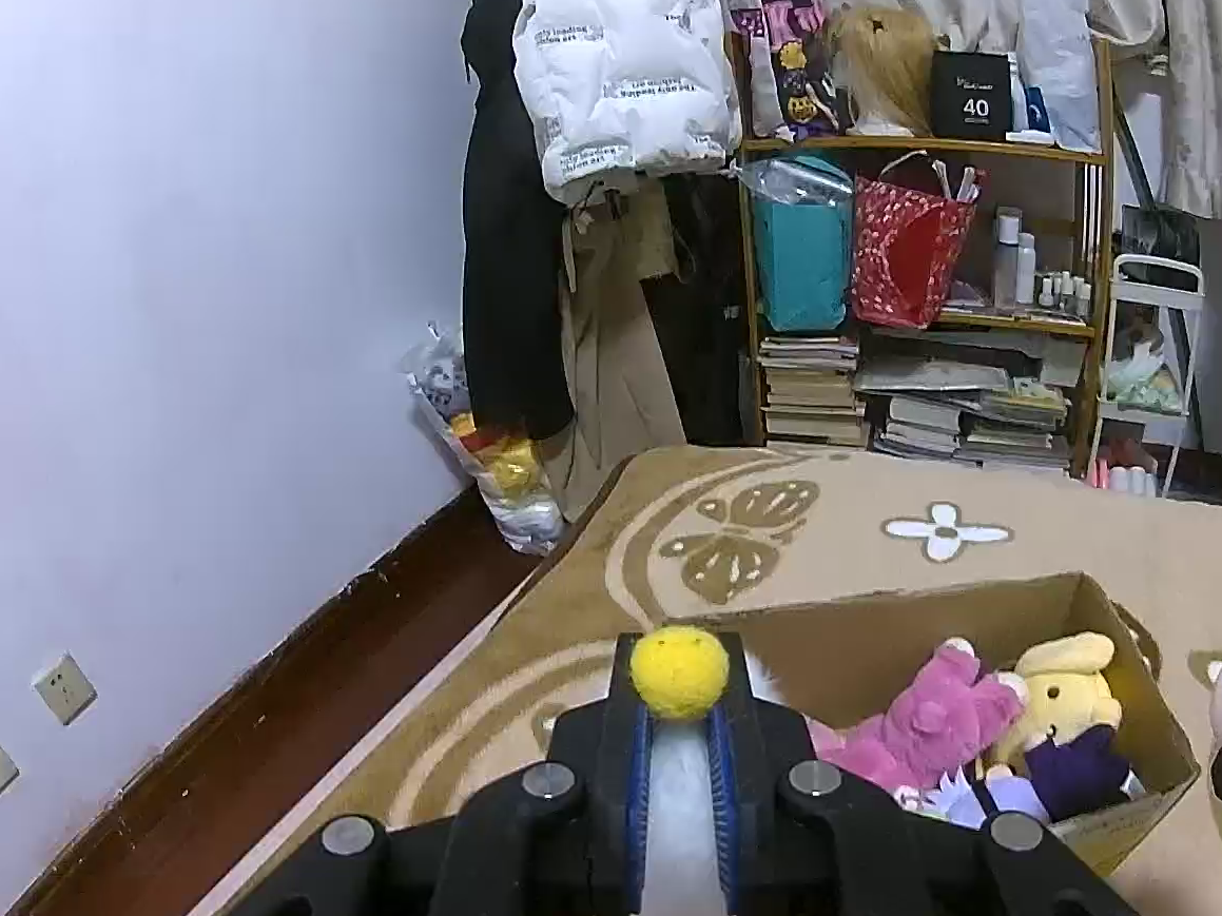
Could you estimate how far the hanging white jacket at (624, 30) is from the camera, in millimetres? 783
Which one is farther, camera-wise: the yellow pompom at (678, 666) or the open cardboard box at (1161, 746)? open cardboard box
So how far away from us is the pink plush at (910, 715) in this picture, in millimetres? 299
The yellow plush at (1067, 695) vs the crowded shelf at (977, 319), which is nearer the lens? yellow plush
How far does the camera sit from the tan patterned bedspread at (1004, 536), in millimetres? 531
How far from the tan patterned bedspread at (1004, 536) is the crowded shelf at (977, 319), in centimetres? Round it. 72
